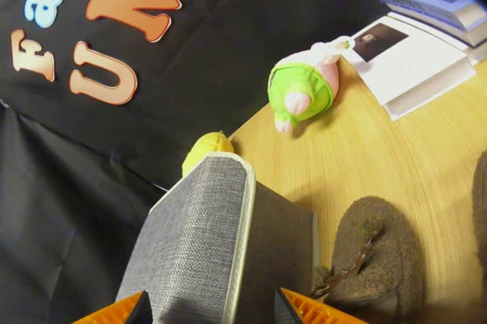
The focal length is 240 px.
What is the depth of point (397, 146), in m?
0.23
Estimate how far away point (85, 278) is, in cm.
88.4
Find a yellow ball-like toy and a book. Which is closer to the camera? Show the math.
Yellow ball-like toy: pixel (214, 141), depth ≈ 56.9 cm
Book: pixel (389, 51), depth ≈ 23.0 cm
Compare the depths: 23.0 < 56.9
Closer to the camera: book
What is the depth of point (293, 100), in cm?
31.8
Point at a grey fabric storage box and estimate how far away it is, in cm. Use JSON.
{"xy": [227, 246], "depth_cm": 16.9}
